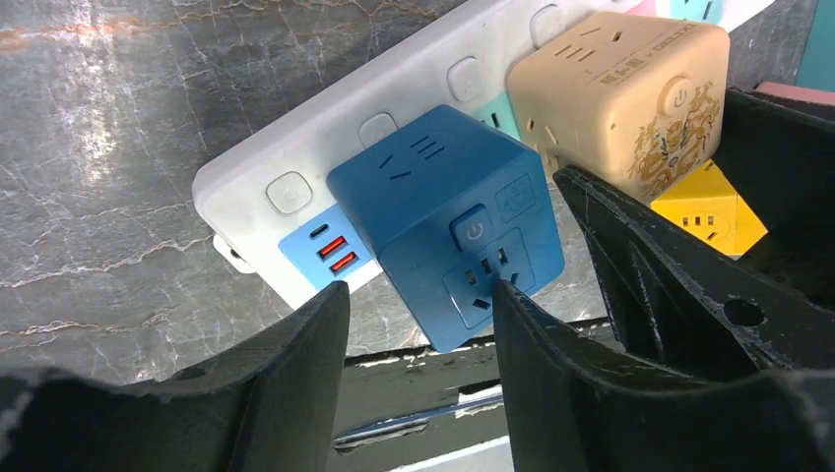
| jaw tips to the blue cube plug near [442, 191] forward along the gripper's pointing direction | 0.5in |
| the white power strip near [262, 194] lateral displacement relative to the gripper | 2.3in to the left |
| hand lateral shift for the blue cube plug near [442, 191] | 0.3in to the right |
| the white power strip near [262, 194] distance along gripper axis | 1.3in |
